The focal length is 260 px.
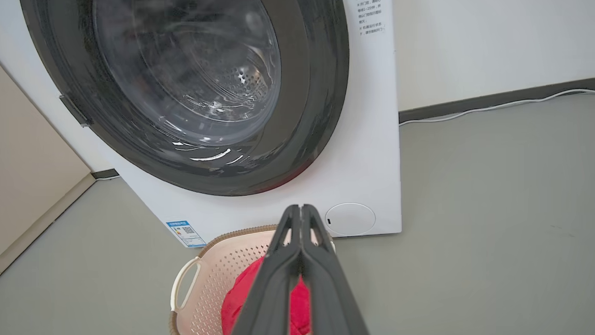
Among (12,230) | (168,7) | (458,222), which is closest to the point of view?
(168,7)

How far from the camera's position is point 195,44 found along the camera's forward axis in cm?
41.1

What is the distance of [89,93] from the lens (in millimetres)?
428

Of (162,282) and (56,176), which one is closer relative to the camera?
(162,282)

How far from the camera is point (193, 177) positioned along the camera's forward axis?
503 mm

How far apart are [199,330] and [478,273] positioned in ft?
1.801

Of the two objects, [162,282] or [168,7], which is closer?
[168,7]

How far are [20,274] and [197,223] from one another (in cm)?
90.5

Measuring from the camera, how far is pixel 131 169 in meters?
0.561

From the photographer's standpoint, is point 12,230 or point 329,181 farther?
point 12,230

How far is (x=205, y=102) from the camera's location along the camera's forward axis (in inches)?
18.69

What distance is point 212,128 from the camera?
1.585 ft

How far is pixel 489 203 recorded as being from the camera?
0.595m

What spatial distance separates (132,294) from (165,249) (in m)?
0.146

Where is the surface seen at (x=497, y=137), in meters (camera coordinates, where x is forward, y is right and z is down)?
(0.739, 0.593, -0.090)

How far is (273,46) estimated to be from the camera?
36.4 cm

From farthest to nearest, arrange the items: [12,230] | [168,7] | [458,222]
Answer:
[12,230] → [458,222] → [168,7]

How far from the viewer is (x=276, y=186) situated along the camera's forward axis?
1.582ft

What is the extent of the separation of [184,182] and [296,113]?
0.288 m

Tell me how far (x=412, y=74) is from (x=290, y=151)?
1.918ft

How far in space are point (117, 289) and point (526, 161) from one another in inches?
47.17

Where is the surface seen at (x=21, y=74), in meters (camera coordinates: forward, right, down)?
(0.909, -1.059, -0.359)

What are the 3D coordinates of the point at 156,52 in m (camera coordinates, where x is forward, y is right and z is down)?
(0.424, -0.239, -0.196)
